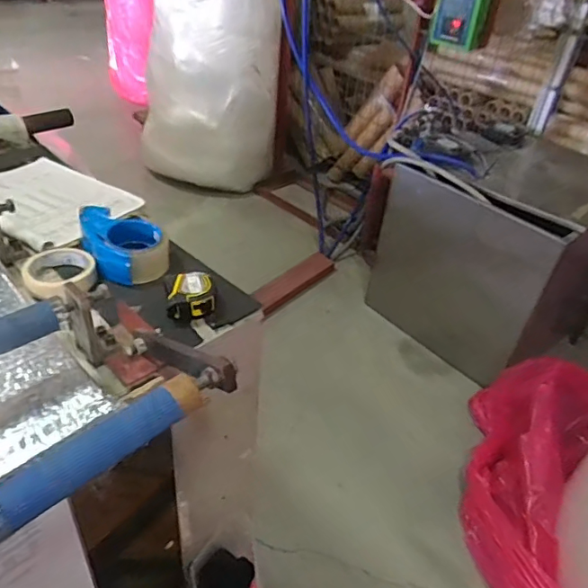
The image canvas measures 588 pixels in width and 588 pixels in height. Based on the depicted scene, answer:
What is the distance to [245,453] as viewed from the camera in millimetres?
901

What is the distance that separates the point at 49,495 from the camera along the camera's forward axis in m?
0.395

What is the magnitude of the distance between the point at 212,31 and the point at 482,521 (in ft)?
6.838

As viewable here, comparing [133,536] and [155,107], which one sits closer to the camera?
[133,536]

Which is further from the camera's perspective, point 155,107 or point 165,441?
point 155,107

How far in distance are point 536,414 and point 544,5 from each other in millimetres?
1753

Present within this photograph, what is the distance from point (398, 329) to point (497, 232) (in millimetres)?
510

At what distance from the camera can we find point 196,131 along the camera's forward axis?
243.4 cm

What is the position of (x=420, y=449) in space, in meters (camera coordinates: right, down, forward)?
(0.357, 0.440, 1.446)

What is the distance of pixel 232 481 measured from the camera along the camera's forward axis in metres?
0.920

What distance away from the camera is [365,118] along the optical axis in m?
2.548

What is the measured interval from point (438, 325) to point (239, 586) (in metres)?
1.080

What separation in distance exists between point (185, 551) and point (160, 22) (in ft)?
7.154

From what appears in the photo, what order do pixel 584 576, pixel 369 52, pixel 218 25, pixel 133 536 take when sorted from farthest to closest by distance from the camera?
1. pixel 369 52
2. pixel 218 25
3. pixel 584 576
4. pixel 133 536

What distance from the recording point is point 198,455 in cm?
80.9

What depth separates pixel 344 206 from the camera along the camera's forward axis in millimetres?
2508

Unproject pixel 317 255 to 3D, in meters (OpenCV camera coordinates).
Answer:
(0.099, -0.159, 2.136)

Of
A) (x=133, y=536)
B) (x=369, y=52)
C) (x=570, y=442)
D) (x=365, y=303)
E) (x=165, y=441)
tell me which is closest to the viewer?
(x=165, y=441)

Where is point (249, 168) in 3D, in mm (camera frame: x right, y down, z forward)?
(-223, -628, 2563)

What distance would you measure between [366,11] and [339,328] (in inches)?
63.17

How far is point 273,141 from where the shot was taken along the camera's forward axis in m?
2.638

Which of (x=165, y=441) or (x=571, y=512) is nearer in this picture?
(x=165, y=441)

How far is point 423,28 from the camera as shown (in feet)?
5.651
